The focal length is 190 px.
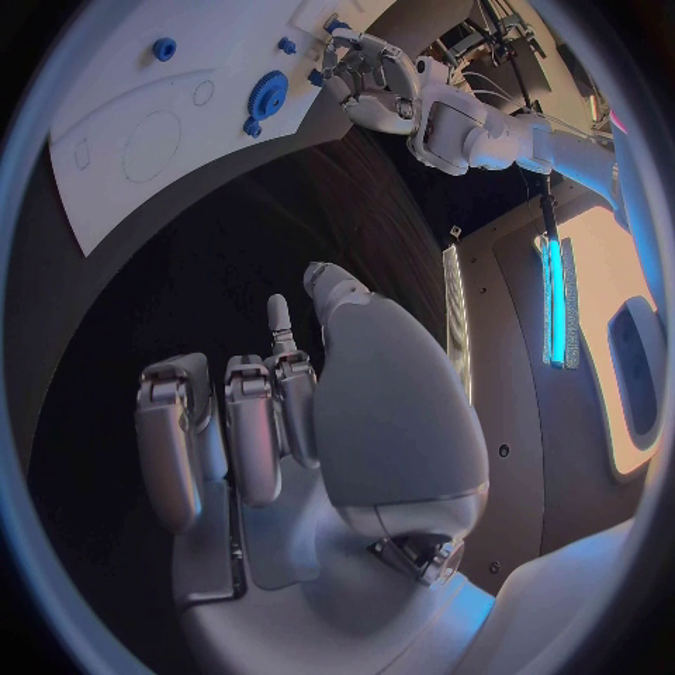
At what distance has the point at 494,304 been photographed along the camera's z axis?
5.093 ft

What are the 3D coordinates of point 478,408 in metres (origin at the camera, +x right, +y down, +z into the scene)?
(1.237, 0.480, 1.269)

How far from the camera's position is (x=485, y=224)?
83.42 inches

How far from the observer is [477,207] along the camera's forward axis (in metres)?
2.06

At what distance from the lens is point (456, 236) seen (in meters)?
2.55

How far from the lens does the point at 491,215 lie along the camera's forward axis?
6.513ft

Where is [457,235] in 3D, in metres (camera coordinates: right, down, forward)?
(2.049, -1.319, 2.513)

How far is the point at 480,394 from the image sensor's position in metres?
1.32

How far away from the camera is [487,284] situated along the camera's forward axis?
5.659 feet

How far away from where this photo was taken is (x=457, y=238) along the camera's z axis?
2543 millimetres

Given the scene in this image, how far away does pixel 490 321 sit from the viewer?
152.7 cm

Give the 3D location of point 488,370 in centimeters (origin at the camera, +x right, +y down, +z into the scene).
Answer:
(140.9, 24.0, 134.8)

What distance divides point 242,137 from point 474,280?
259.3cm
